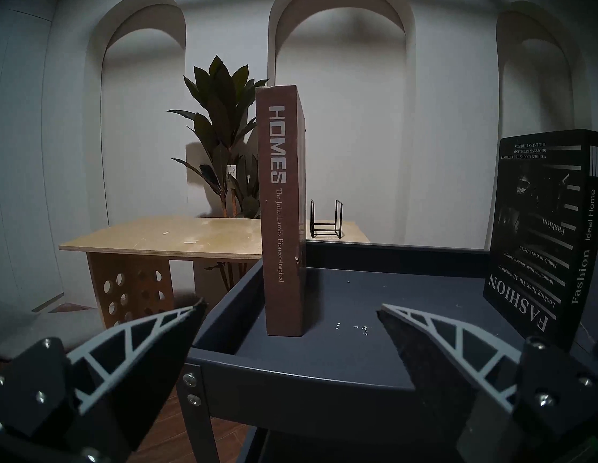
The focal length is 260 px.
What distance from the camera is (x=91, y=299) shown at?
1.781 m

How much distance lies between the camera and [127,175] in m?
1.741

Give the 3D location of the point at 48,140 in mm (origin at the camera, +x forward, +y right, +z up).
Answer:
(1517, -1784, 657)

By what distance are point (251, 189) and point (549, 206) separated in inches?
52.47

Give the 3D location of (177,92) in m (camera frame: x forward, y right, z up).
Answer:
(1.581, -0.784, 0.899)

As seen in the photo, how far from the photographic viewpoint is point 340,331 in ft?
1.035

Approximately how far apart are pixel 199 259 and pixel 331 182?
1033mm

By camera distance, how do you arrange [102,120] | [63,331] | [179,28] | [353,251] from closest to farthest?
[353,251]
[63,331]
[179,28]
[102,120]

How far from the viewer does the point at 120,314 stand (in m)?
1.101

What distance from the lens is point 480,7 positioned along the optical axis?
1146 mm

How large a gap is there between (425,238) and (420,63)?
96.0 centimetres

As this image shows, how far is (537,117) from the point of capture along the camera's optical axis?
1.407 meters

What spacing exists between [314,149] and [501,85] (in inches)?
49.90

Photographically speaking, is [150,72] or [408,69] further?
[150,72]

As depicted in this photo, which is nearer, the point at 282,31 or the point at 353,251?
the point at 353,251

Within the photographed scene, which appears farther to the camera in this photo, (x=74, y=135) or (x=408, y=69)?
(x=74, y=135)

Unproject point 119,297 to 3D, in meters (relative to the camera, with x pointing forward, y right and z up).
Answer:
(1.116, -0.831, -0.303)

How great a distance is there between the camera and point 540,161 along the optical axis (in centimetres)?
25.6

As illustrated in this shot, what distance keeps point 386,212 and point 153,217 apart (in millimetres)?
1388

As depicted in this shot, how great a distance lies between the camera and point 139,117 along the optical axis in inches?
64.55

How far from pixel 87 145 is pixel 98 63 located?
603mm

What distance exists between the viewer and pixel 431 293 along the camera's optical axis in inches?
16.09

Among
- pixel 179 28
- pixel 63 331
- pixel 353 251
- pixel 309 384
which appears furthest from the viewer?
pixel 179 28
